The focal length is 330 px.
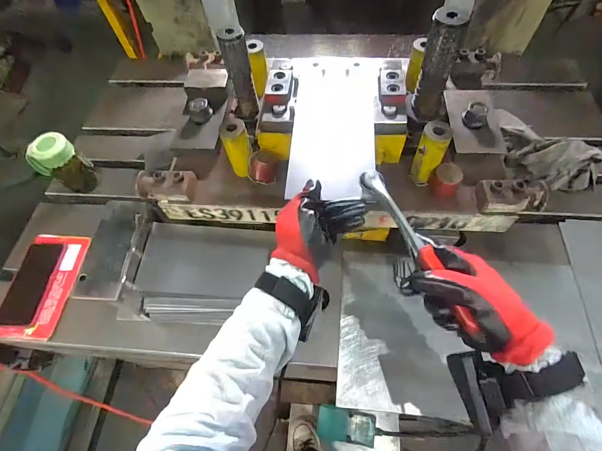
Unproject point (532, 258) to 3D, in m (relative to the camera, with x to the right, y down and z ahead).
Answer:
(0.432, 0.063, 0.611)

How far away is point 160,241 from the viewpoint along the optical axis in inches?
22.30

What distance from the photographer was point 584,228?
60.9 cm

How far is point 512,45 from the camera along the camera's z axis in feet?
2.797

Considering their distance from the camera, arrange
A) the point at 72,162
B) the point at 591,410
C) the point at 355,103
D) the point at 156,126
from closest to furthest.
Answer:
the point at 591,410 → the point at 355,103 → the point at 72,162 → the point at 156,126

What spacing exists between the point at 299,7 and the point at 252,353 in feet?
7.824

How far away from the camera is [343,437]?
1075 millimetres

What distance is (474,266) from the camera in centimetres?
33.5

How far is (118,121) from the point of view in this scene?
875mm

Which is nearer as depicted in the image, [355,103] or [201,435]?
[201,435]

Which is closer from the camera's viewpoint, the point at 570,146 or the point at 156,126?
the point at 570,146

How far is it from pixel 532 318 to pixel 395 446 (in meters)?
1.129

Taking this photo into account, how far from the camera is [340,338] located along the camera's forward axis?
550 millimetres

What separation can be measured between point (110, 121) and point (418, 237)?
86.1 centimetres

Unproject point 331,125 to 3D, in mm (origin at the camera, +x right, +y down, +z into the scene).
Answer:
(47, -153, 505)

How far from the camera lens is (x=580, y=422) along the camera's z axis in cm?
27.2

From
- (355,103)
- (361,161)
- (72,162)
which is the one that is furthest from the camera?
(72,162)

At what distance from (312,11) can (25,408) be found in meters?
2.483

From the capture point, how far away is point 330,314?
57.0 cm

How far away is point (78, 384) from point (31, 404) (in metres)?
0.209

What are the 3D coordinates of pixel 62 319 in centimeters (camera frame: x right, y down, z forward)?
(-43.4, 17.2, 61.2)

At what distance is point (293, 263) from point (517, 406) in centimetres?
24.9
